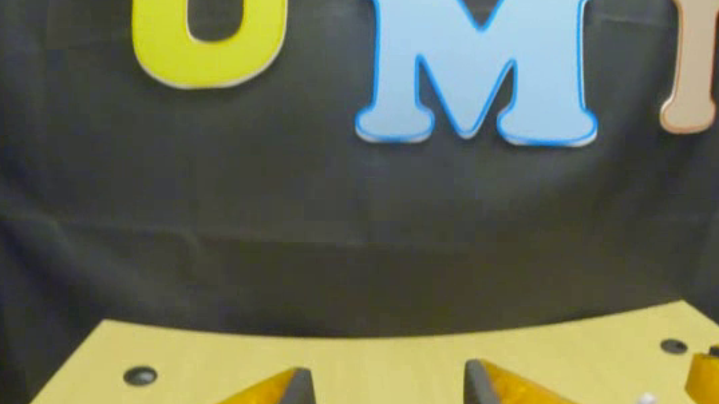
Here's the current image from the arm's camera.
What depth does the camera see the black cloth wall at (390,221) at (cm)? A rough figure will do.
69 cm.
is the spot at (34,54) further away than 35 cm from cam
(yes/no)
Yes.
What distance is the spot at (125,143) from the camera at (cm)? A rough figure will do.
67 cm.
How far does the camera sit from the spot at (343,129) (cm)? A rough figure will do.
63 cm.
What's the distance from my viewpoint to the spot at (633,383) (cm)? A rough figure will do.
53 cm.
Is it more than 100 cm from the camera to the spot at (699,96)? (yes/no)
No.
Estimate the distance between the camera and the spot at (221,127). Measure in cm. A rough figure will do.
64 cm.
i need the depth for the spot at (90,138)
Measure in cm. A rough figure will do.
67 cm.
